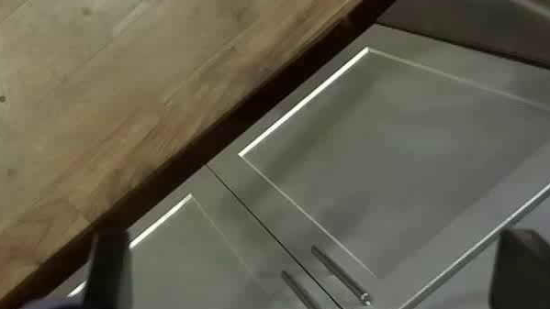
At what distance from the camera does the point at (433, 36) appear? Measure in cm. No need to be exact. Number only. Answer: 118
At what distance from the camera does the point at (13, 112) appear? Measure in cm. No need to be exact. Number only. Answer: 121
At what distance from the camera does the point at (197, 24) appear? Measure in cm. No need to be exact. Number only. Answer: 131
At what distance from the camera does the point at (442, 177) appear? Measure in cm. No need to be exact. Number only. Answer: 90
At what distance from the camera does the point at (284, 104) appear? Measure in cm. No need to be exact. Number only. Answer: 128
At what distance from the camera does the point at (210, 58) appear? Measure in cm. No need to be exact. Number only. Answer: 135
